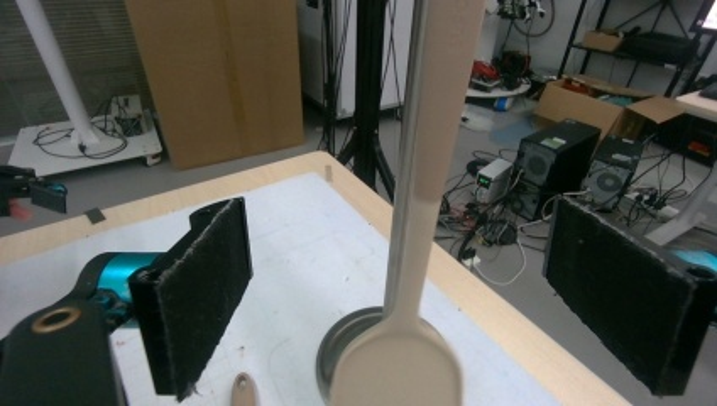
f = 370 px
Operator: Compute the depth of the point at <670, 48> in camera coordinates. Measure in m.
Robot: 2.131 metres
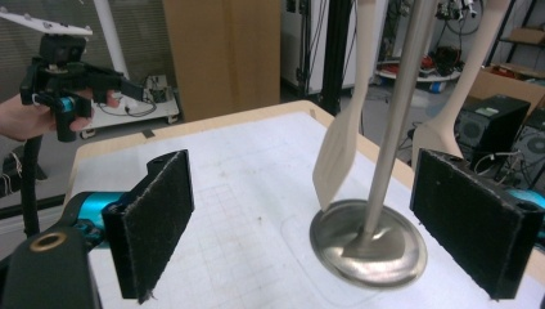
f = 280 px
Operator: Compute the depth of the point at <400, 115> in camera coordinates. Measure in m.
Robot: 0.264 metres
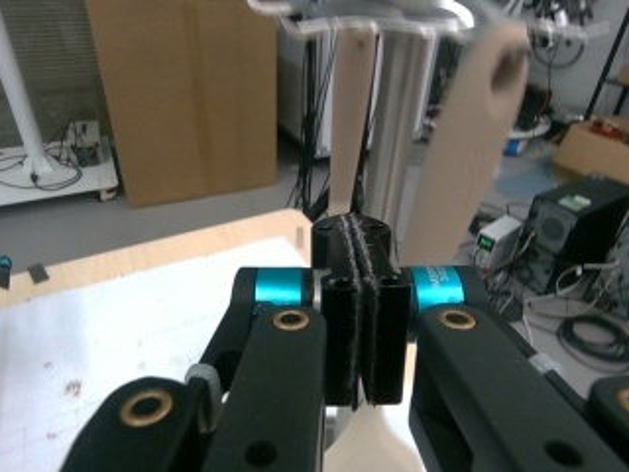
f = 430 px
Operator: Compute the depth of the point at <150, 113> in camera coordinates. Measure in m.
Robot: 1.760 metres
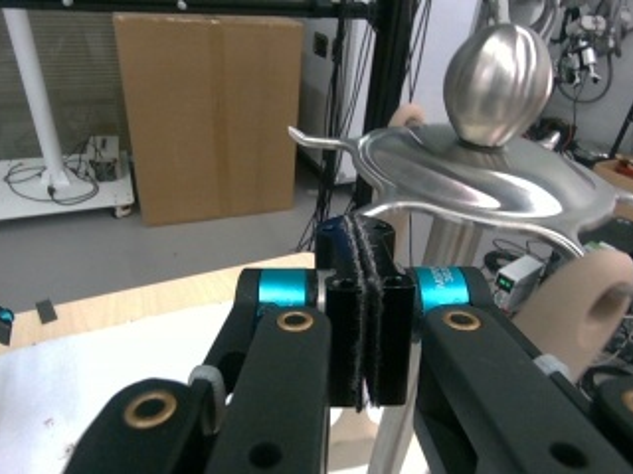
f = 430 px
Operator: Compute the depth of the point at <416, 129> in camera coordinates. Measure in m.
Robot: 0.164 metres
